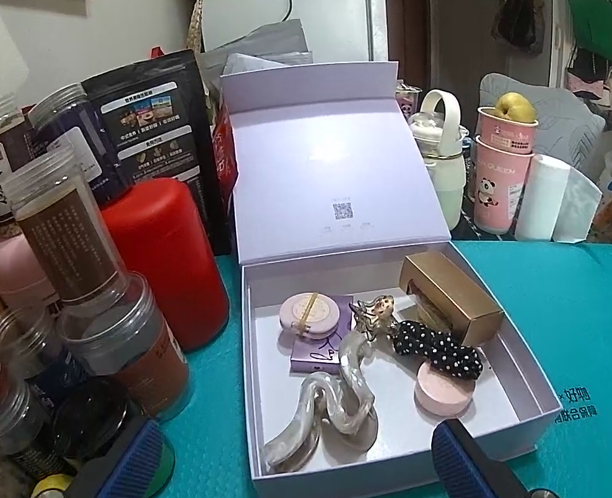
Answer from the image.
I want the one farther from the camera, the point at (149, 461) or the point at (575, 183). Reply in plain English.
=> The point at (575, 183).
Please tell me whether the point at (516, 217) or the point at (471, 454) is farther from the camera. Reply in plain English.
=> Probably the point at (516, 217).
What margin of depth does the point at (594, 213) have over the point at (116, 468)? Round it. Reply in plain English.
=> Estimated 34 centimetres.
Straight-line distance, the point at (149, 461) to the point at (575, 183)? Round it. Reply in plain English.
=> Around 57 centimetres.
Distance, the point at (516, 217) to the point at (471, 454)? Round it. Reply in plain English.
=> Straight line: 52 centimetres.
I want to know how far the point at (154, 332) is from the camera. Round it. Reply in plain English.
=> It's 27 centimetres away.
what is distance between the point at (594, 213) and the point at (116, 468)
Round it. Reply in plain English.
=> 57 centimetres
